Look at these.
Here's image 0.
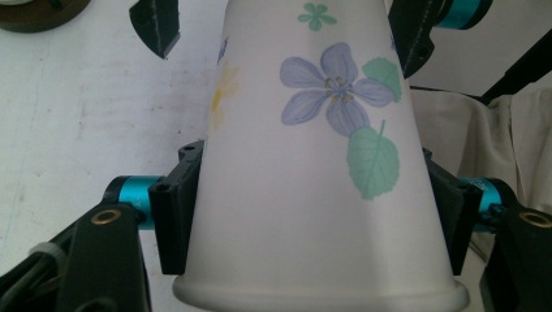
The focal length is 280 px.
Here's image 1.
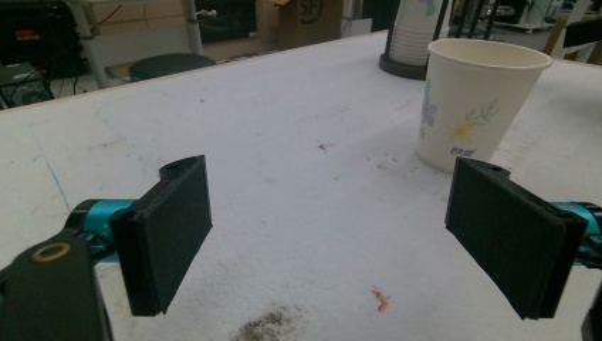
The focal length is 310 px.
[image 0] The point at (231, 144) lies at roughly 3 inches from the camera.
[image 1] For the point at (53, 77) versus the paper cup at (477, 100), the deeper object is the point at (53, 77).
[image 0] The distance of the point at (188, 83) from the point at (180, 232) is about 8 inches.
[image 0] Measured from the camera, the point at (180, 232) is 3 inches away.
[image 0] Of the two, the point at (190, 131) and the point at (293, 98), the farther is the point at (190, 131).
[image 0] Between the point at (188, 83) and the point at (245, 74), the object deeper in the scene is the point at (188, 83).
